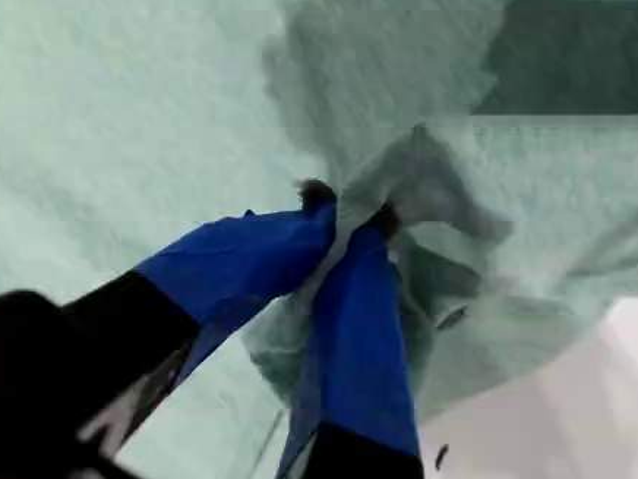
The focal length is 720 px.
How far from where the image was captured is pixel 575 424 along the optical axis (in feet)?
0.656

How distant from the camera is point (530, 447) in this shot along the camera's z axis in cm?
21.0

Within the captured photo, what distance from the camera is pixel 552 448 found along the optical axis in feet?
0.679

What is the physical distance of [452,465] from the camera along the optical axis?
0.227 metres

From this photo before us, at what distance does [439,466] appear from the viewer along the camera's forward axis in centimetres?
22.8
